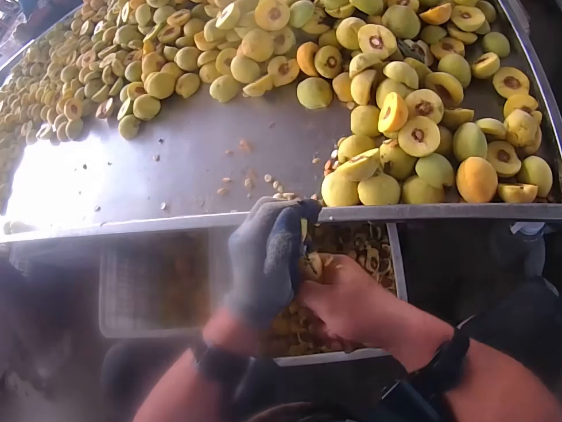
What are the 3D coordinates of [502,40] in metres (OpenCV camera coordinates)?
(0.410, -0.326, 0.502)

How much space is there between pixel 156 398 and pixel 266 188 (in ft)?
1.176

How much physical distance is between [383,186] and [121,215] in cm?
50.4

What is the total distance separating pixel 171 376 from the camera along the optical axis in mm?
343

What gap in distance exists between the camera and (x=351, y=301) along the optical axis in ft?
1.068

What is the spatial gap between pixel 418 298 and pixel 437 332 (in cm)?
42.6

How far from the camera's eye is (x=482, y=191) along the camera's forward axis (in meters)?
0.414

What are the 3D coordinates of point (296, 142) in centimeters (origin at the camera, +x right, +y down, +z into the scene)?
(2.6, -11.6, 58.6)

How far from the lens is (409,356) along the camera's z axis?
0.999ft

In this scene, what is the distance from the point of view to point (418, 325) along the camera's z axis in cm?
30.2

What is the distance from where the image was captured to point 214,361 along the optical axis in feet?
1.107

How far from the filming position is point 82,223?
0.720 meters

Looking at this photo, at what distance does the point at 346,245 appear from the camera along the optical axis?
771 mm

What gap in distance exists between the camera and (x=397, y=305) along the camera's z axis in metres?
0.318

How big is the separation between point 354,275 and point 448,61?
1.336 ft

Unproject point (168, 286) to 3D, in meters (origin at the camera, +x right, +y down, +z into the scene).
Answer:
(-0.322, 0.211, 0.956)

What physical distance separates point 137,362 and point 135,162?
0.412 metres
